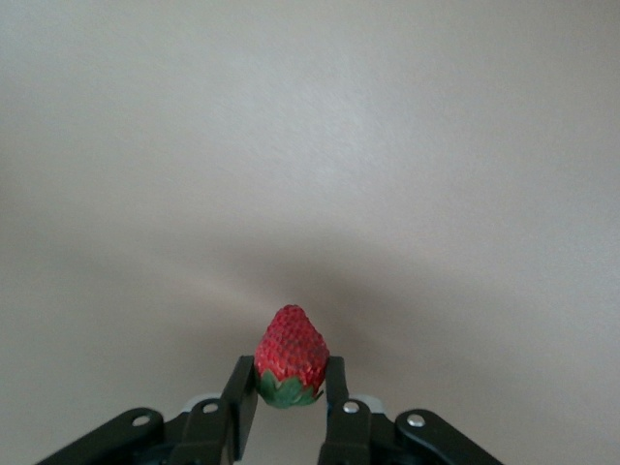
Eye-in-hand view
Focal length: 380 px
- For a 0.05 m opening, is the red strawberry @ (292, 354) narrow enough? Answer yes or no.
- yes
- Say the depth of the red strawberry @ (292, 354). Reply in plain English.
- Looks like 0.145 m.
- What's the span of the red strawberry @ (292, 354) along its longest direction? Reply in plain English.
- 0.042 m.
